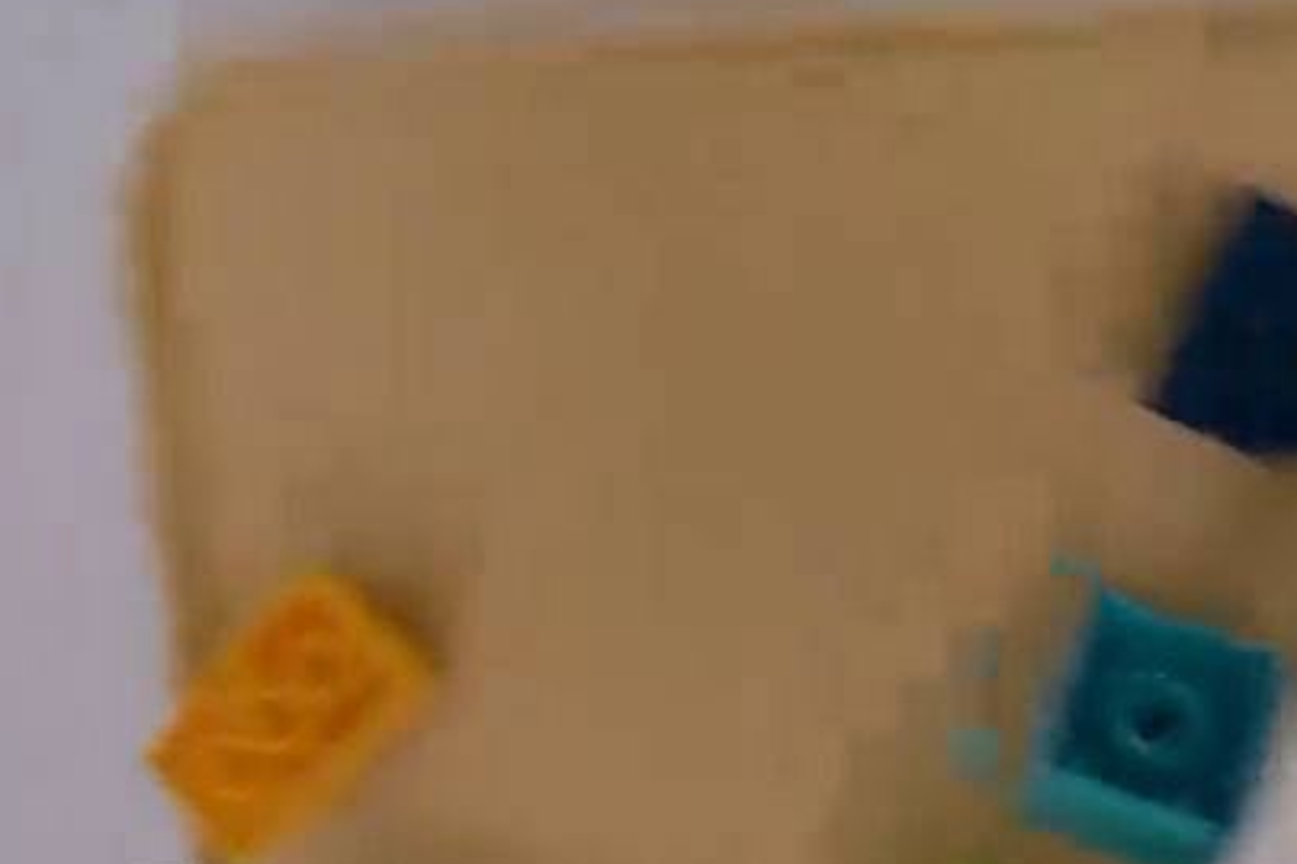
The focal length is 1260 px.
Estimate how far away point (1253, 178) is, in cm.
19.0
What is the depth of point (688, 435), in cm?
22.9
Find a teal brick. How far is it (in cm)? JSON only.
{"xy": [1157, 730], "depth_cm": 18.7}
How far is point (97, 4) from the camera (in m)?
0.25
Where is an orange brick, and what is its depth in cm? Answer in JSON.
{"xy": [293, 714], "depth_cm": 24.7}
